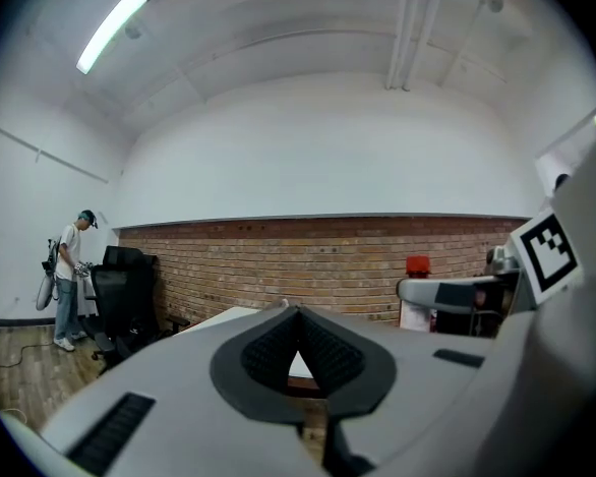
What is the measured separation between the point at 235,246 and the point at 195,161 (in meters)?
0.951

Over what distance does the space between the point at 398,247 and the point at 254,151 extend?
1334 mm

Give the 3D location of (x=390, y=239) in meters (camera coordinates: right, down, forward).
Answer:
(0.663, 0.012, 1.014)

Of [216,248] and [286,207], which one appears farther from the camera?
[216,248]

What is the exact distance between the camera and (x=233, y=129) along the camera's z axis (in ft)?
3.916

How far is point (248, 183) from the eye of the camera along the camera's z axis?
3.547 ft

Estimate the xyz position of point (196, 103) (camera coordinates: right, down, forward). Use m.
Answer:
(-1.368, -1.818, 1.405)

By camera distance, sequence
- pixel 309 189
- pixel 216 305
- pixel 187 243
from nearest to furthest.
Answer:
pixel 309 189 < pixel 216 305 < pixel 187 243

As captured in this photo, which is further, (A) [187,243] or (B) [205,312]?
(A) [187,243]

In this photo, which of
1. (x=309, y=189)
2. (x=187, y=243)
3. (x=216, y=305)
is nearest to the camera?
(x=309, y=189)

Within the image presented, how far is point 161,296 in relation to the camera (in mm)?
1281

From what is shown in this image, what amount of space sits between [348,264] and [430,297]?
0.957m

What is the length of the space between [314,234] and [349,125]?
910 mm

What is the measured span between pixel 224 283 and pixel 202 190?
0.807m

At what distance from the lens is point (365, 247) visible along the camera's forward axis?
40.73 inches

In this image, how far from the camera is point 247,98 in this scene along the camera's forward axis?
123.8 centimetres

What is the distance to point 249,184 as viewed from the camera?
3.540ft

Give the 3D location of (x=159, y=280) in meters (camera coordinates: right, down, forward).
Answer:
(-1.509, 0.473, 1.308)

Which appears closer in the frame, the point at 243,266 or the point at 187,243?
the point at 243,266

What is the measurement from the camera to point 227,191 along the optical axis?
110.6cm

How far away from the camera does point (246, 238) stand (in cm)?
118.2

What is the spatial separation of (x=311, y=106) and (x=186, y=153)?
134.4 cm

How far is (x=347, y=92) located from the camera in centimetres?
104.8
